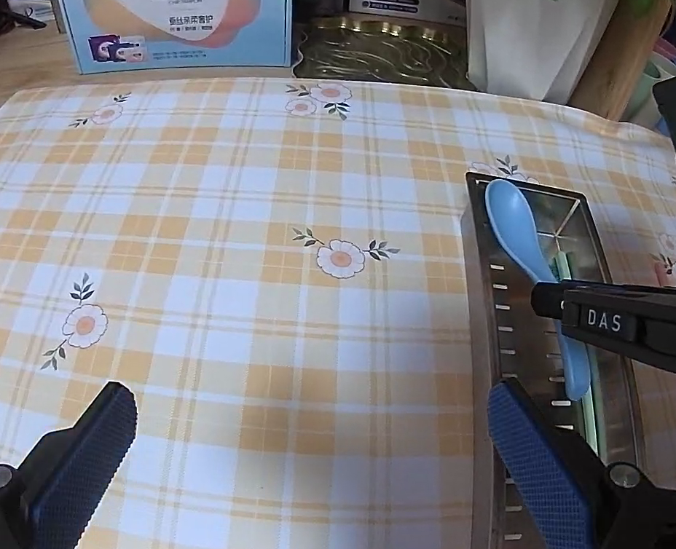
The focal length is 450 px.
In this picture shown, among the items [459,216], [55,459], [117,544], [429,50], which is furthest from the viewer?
[429,50]

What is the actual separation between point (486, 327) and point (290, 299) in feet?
0.376

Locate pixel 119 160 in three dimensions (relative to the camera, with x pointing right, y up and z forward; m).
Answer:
(-0.176, 0.091, 0.323)

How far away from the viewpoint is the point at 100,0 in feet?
1.220

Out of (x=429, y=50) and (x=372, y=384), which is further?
(x=429, y=50)

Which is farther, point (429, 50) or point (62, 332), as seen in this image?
point (429, 50)

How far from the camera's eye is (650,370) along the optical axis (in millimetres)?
255

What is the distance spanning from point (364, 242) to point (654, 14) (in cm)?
36.4

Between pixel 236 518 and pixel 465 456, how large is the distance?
0.121 meters

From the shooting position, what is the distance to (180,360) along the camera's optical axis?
0.236 m

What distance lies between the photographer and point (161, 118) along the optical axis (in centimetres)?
35.7

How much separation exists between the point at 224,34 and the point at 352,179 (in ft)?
0.828

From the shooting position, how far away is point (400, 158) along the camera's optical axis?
1.143 feet

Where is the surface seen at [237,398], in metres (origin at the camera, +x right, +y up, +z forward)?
(-0.053, -0.066, 0.228)

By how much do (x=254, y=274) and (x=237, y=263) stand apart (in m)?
0.014

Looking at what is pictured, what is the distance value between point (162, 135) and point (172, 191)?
0.072m

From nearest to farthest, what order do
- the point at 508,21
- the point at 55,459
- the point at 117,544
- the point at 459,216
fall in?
the point at 55,459 < the point at 117,544 < the point at 459,216 < the point at 508,21

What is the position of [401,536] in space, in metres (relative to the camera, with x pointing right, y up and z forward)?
(0.033, -0.129, 0.193)

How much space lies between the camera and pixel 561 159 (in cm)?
37.4

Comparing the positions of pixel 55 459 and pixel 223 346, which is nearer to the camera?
pixel 55 459

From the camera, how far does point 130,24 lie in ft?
1.321

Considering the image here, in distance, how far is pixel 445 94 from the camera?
0.409 metres

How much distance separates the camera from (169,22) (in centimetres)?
40.8
